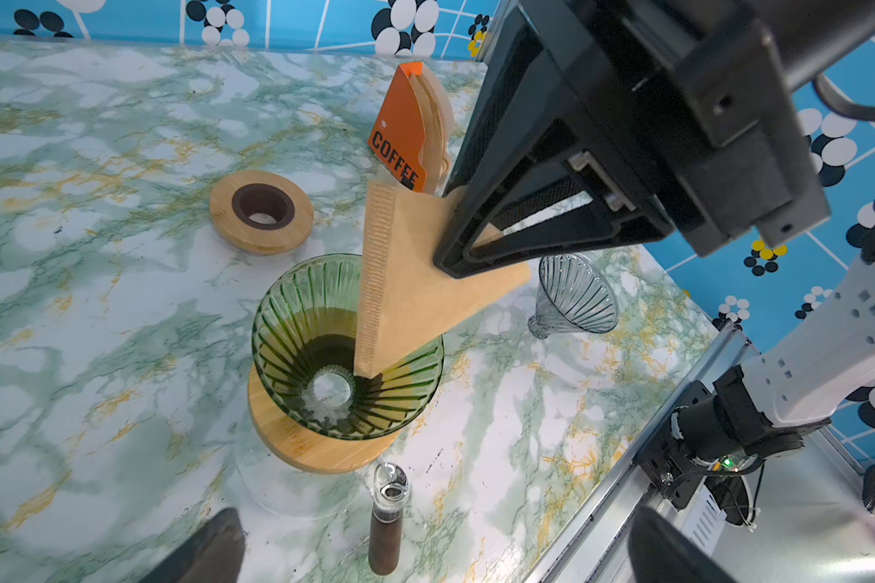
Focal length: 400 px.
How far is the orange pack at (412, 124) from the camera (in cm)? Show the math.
Actual size ≈ 9.6 cm
Opposite edges: (379, 112), (448, 138)
Size in the image = sqrt((448 - 379)^2 + (138 - 112)^2) = 74 px
Depth = focal length * actual size / size in the image = 400 * 9.6 / 74 = 51.9 cm
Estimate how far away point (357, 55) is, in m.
0.731
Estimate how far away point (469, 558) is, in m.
0.340
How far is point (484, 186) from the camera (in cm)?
12.6
